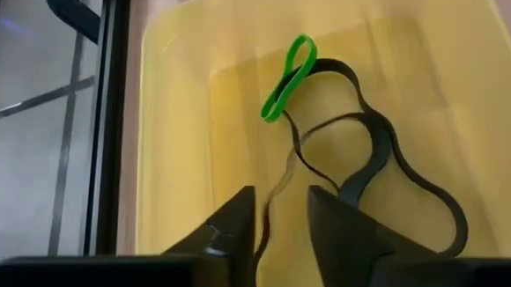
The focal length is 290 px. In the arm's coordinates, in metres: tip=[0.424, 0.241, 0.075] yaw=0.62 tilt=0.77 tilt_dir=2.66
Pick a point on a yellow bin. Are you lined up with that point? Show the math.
Yellow bin: pixel (422, 41)
Where the gripper would land if it went straight down: (326, 217)
Offset right in the image ≈ 0.069 m
Offset up in the image ≈ 0.109 m
Image right, in the arm's axes = (cos(yaw), sin(yaw)) = (cos(0.62), sin(0.62)) = (0.814, 0.581)
Image up, in the arm's axes = (-sin(yaw), cos(yaw)) = (-0.581, 0.814)
Move = offset right · image right + offset up · image up = 0.069 · (0.814, 0.581) + 0.109 · (-0.581, 0.814) = (-0.007, 0.129) m
Target = tip + move = (0.424, 0.241) + (-0.007, 0.129) = (0.417, 0.370) m
Length of the move = √((-0.007)² + 0.129²) = 0.129 m
Lined up (within 0.02 m)? 0.129 ≥ 0.02, so no
